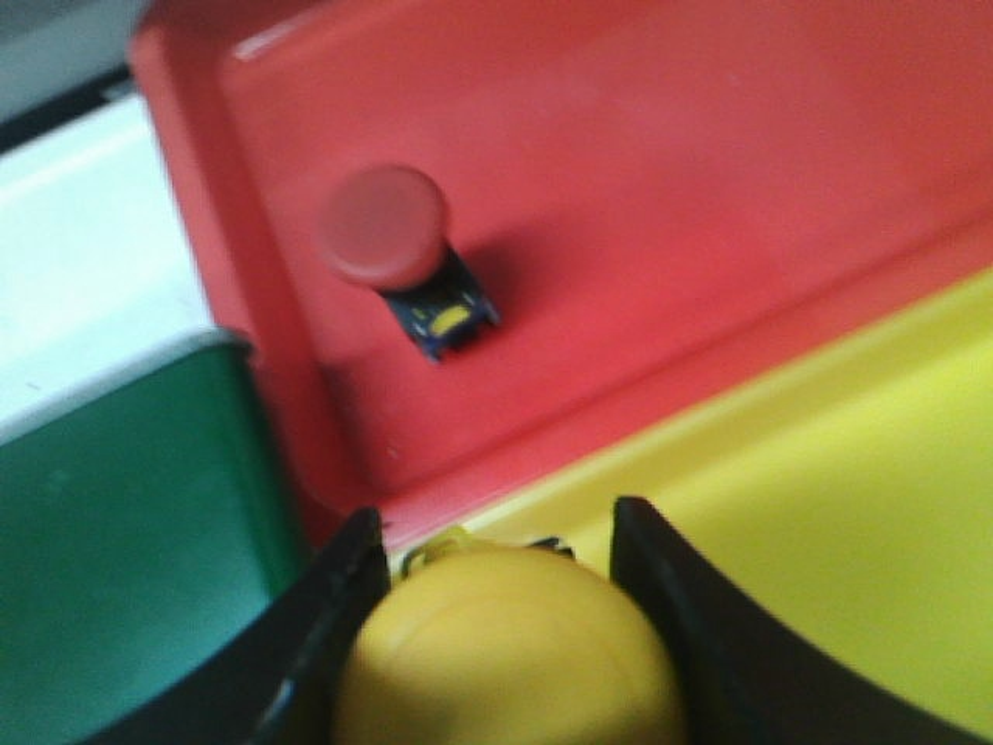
Operator: Of the red plastic tray at (694,187) and the red button, which is a longer way from the camera?
Robot: red plastic tray
Operator: Not the length, the width: how wide is the red button? Measure in millimeters. Number only.
Robot: 36
Operator: Please compute the straight-line distance between the red button at (384,218) and the red plastic tray at (694,187). Measure in millimeters. Number only.
Robot: 125
